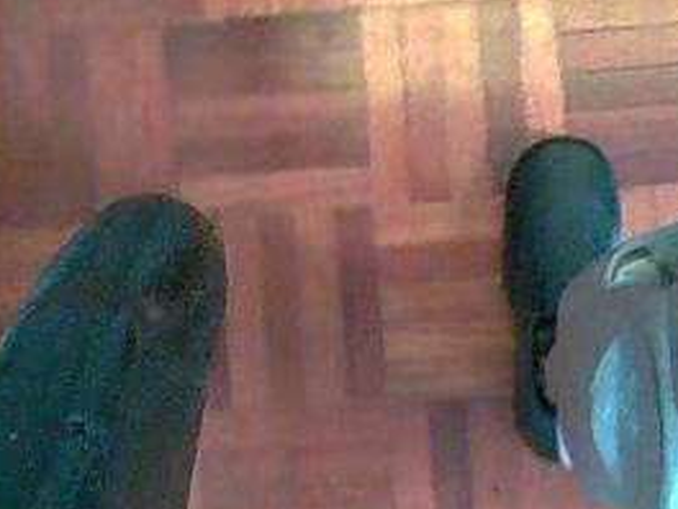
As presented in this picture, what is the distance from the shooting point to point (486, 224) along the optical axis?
2.080 feet

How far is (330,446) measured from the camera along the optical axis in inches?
26.13

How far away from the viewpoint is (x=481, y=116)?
62.5 cm

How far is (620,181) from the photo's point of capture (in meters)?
0.631

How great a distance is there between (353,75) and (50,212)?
0.665 feet

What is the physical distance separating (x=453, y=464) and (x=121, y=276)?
0.597 meters

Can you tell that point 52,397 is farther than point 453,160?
No

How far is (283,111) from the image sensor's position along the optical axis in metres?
0.631

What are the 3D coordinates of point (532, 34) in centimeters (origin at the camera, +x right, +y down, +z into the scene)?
(11.7, -13.2, 61.9)

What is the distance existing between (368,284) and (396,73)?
12.9cm

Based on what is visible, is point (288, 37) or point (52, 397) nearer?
point (52, 397)

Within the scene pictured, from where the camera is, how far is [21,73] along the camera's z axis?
0.639 m

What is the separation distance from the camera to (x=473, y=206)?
0.631 meters

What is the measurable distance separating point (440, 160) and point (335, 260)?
88mm

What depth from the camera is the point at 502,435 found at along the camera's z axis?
64.8 centimetres

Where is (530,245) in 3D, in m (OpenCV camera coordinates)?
(0.113, -0.005, 0.612)

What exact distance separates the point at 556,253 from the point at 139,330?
54.6cm

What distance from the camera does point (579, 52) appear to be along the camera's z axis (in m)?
0.619

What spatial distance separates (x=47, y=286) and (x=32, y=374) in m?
0.013

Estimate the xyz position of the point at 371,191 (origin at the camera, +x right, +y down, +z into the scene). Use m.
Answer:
(0.020, -0.038, 0.633)

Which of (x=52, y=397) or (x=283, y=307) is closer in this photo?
(x=52, y=397)
